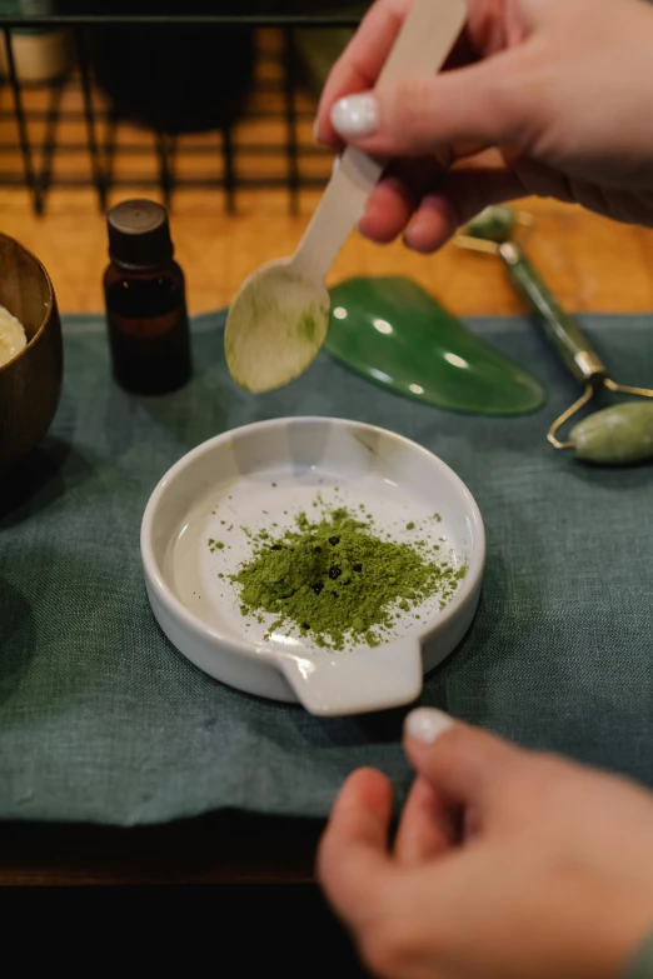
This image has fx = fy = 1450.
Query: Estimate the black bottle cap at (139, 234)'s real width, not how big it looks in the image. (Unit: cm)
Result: approximately 2.1 centimetres
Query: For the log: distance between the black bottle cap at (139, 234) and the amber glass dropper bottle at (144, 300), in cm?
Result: approximately 3.1 centimetres
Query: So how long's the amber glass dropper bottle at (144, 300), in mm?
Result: approximately 68 millimetres
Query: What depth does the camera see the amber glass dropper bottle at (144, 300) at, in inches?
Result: approximately 19.9 inches
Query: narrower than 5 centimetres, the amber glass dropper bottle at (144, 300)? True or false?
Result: true
